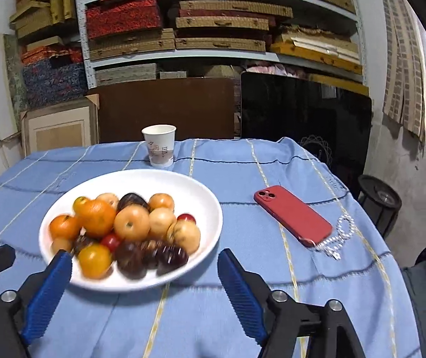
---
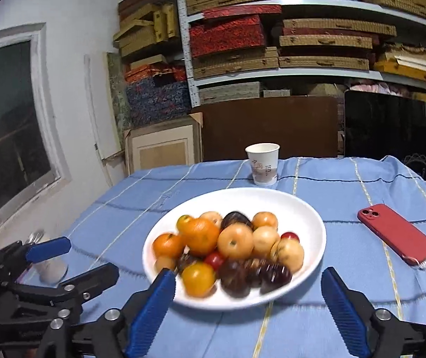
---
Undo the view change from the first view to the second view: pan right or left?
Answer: right
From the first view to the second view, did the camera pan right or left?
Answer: left
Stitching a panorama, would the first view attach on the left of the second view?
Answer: no
